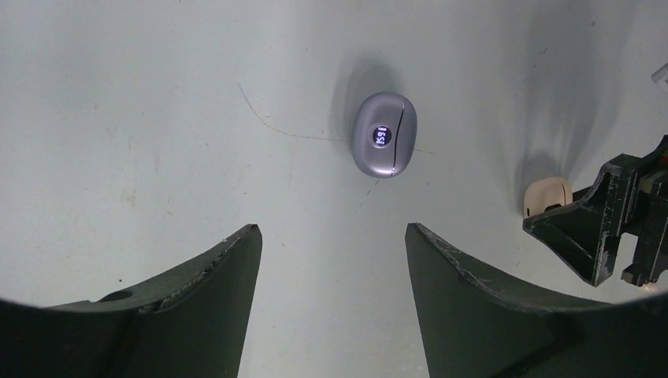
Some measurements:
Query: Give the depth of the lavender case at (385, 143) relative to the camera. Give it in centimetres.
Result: Approximately 24.4 cm
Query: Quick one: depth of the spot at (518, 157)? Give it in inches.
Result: Approximately 12.3 in
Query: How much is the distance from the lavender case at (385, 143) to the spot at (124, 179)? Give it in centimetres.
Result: Approximately 18.0 cm
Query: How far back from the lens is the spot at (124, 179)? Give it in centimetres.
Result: Approximately 22.5 cm
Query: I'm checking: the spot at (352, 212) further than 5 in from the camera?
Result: Yes
